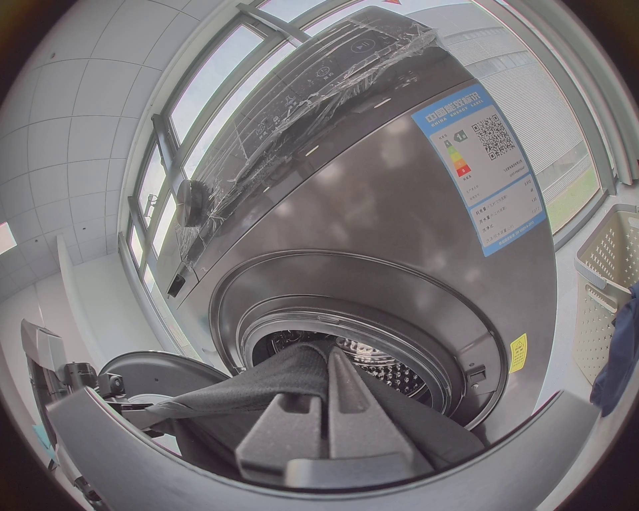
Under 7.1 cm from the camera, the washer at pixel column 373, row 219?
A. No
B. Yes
A

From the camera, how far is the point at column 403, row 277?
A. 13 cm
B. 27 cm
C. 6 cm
A

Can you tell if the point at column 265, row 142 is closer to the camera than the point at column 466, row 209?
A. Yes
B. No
B

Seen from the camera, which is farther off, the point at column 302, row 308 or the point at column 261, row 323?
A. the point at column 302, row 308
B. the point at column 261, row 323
B

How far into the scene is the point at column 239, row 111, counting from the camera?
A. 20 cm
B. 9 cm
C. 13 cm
C

